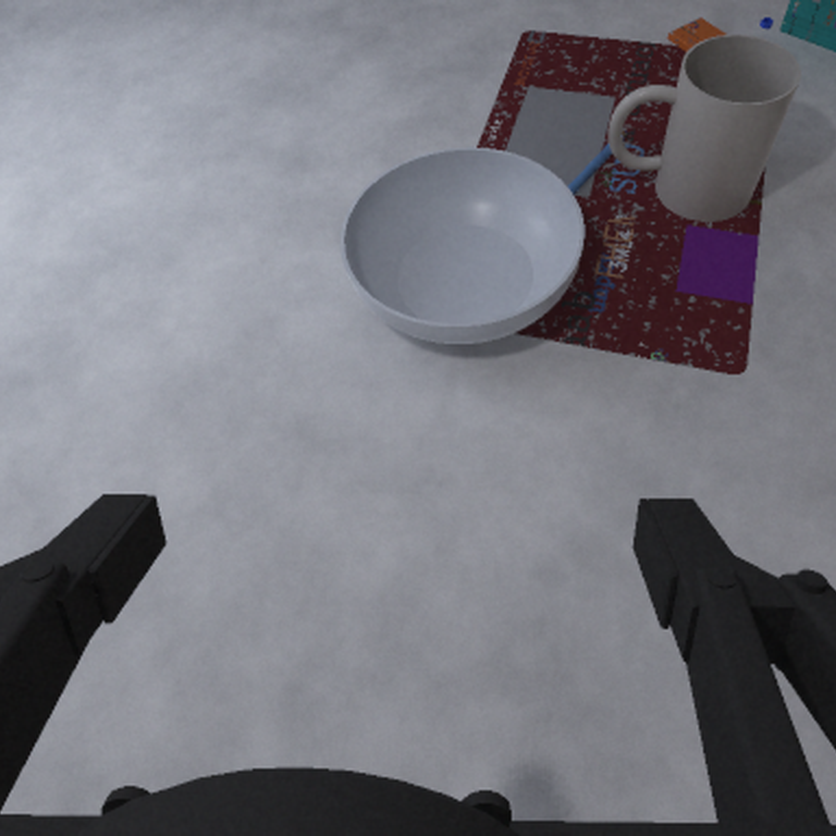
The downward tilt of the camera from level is 59 degrees.
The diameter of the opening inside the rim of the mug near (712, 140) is 71mm.
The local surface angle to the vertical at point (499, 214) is 55 degrees.
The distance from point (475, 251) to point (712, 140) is 177mm.
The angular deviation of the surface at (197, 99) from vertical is 90 degrees.
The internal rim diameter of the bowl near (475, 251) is 159mm.
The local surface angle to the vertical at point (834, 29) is 0 degrees.
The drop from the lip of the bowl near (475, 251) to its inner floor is 45mm.
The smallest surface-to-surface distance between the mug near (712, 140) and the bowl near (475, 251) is 55mm.
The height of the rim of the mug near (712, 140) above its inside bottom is 94mm.
